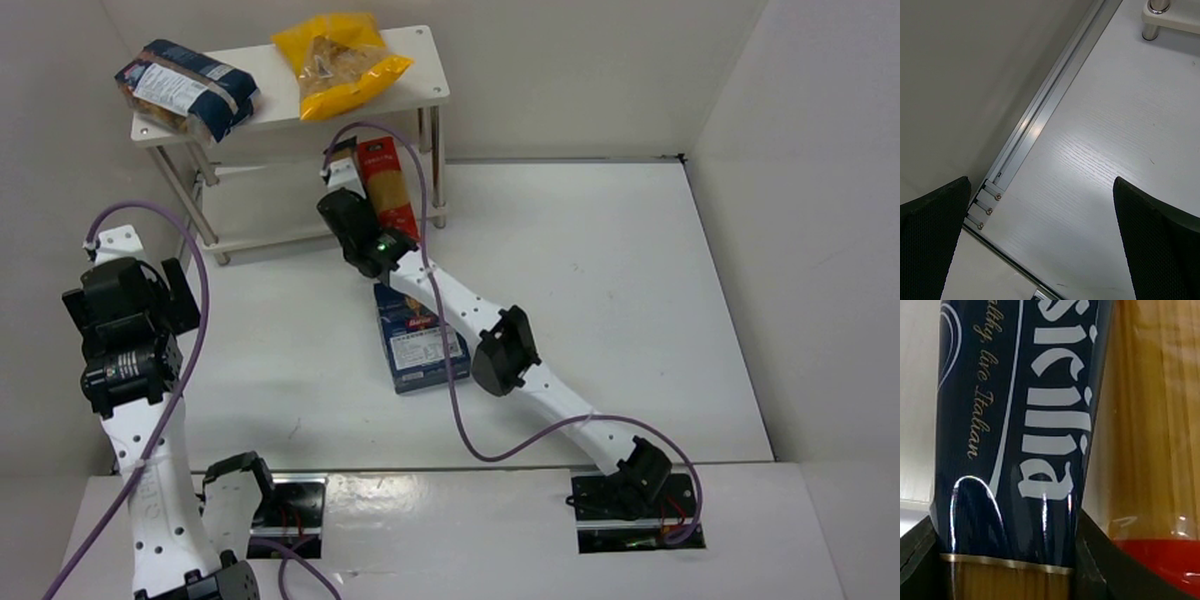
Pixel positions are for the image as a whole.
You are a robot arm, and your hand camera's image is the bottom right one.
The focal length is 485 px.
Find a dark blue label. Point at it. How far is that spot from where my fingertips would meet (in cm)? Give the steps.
Where the fingertips would meet: at (1010, 514), depth ≈ 14.9 cm
Dark blue label: at (1018, 407), depth ≈ 10.5 cm
Forward = object depth − fingertip depth = 10.5 − 14.9 = -4.4 cm
Right of the fingertips ≈ 0.4 cm
Down from the fingertips ≈ -2.9 cm
Total distance = √(forward² + right² + down²) = √((-4.4)² + 0.4² + (-2.9)²) = 5.3 cm
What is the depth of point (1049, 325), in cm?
10.7
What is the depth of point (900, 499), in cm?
16.4
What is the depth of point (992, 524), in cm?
10.4
